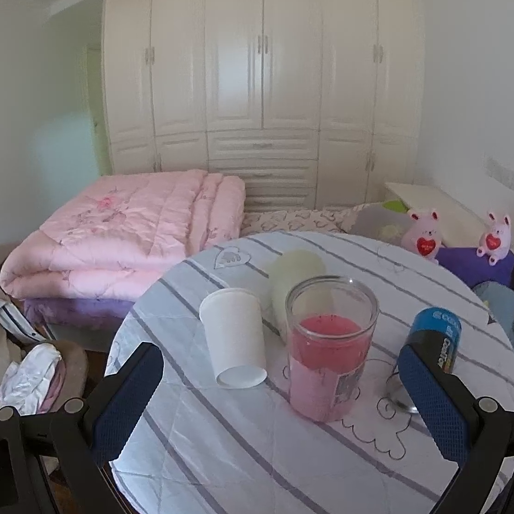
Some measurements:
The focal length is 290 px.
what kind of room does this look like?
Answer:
a bedroom
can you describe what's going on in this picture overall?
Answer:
a robot gripper is open over a round table with a few cups, a clear glass of pink stuff and a can on it. behind the table there's a bed with a pink quilt and a wall of white cabinets. a couple of pink bunny toys sit off to the right.
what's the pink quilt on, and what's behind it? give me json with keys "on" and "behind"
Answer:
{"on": "bed", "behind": "white cabinets"}
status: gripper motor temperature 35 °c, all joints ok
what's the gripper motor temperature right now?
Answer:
35 °c
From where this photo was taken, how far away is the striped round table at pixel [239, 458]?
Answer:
Approximately 209 mm.
